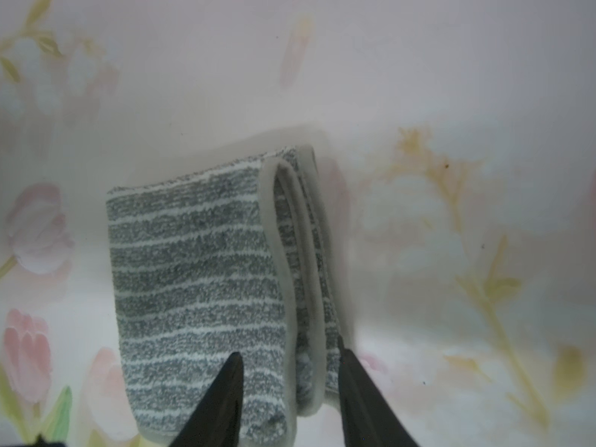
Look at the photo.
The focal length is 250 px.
How far laterally do the gripper fingers have to travel to be aligned with the cloth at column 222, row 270?
Close to 3.8 centimetres to the left.
The cloth — how far ahead of the fingertips along the approach axis?
Estimated 5.3 centimetres.
